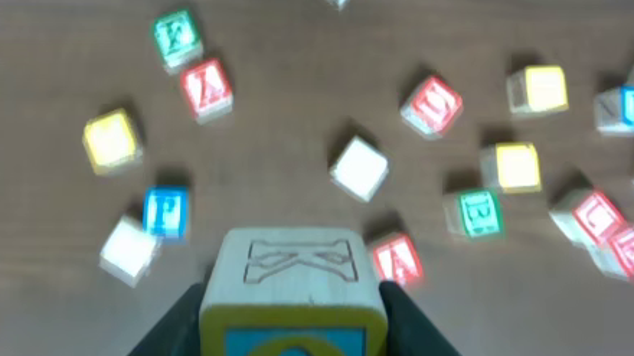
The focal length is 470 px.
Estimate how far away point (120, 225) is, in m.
0.333
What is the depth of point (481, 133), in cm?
38.3
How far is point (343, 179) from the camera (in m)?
0.347
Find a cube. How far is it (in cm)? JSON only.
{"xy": [359, 170], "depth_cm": 34.5}
